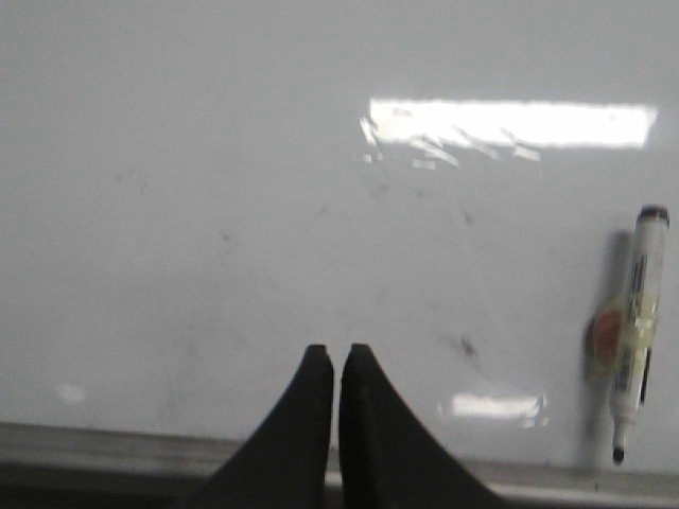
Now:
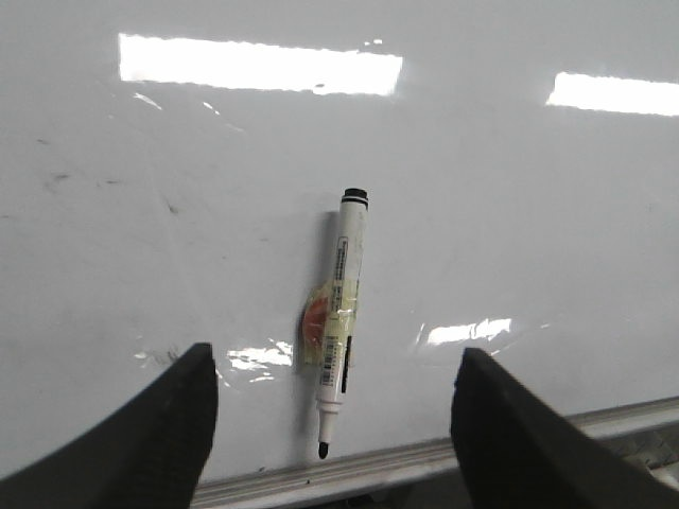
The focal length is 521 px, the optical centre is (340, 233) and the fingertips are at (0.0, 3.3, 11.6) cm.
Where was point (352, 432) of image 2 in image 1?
[647, 449]
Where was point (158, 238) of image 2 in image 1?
[455, 242]
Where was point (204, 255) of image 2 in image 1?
[495, 259]
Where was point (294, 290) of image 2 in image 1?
[582, 300]
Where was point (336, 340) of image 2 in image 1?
[634, 350]
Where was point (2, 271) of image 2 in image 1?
[338, 255]
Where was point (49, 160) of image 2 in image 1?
[375, 175]
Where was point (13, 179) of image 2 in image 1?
[350, 187]
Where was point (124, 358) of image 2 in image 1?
[426, 338]
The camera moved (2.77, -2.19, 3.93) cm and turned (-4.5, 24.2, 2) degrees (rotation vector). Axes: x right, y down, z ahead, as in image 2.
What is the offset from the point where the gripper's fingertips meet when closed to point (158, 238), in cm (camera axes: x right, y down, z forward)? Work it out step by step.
Same point in image 1: (455, 242)
Lens distortion: small
Without the rotation = (455, 242) rotated by (4.5, -24.2, -2) degrees = (231, 200)
Disparity in x = 231 − 158 = 73 px
Pixels from centre = 231 − 340 = -109 px
Depth = (focal length × move right − pixels from centre × move ahead) ÷ disparity = (521 × 2.77 − (-109) × 3.93) ÷ 73 = (1443.17 − (-428.37)) ÷ 73 = 1871.54 ÷ 73 = 25.6 cm
Right of the camera = (x − centre x) × depth ÷ focal length = (158 − 340) × 25.6 ÷ 521 = -8.9 cm
Down from the camera = (y − centre y) × depth ÷ focal length = (238 − 233) × 25.6 ÷ 521 = 0.2 cm
Offset = (right, down, depth) − fingertips = (-8.9, 0.2, 25.6) − (0.0, 3.3, 11.6) = (-8.9, -3.1, 14.0) cm
Would the fingertips close on that exact spot? no
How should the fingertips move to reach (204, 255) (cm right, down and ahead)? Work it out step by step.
Same point in image 1: (495, 259)
Lens distortion: small
Without the rotation = (495, 259) rotated by (4.5, -24.2, -2) degrees = (270, 216)
Disparity in x = 270 − 204 = 66 px
Pixels from centre = 270 − 340 = -70 px
Depth = (focal length × move right − pixels from centre × move ahead) ÷ disparity = (521 × 2.77 − (-70) × 3.93) ÷ 66 = (1443.17 − (-275.1)) ÷ 66 = 1718.27 ÷ 66 = 26.0 cm
Right of the camera = (x − centre x) × depth ÷ focal length = (204 − 340) × 26.0 ÷ 521 = -6.8 cm
Down from the camera = (y − centre y) × depth ÷ focal length = (255 − 233) × 26.0 ÷ 521 = 1.1 cm
Offset = (right, down, depth) − fingertips = (-6.8, 1.1, 26.0) − (0.0, 3.3, 11.6) = (-6.8, -2.2, 14.4) cm
Would the fingertips close on that exact spot? no
